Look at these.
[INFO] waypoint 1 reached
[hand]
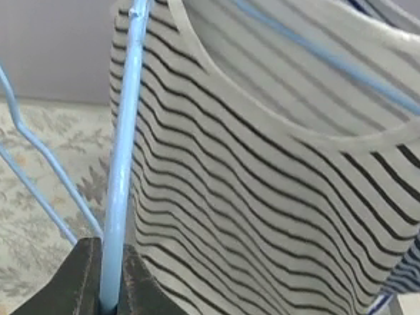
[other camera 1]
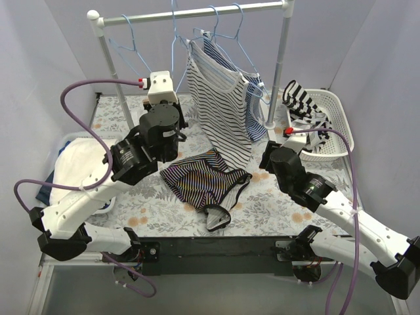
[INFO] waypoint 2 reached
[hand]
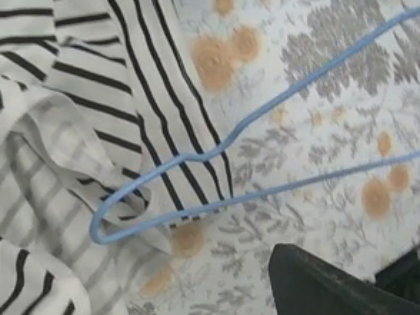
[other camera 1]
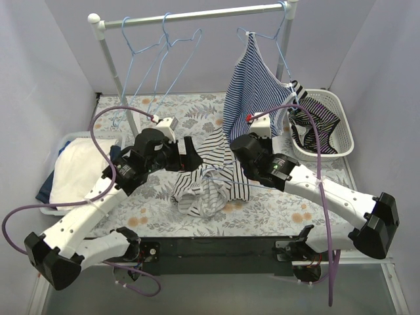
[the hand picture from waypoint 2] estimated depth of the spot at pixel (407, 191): 59.9 centimetres
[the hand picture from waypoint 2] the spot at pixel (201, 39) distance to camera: 46.3 centimetres
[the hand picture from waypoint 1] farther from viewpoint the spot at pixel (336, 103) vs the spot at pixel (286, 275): the spot at pixel (286, 275)
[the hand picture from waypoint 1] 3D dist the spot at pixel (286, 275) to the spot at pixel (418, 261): 10.8 centimetres
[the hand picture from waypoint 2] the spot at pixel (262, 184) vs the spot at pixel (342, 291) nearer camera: the spot at pixel (342, 291)
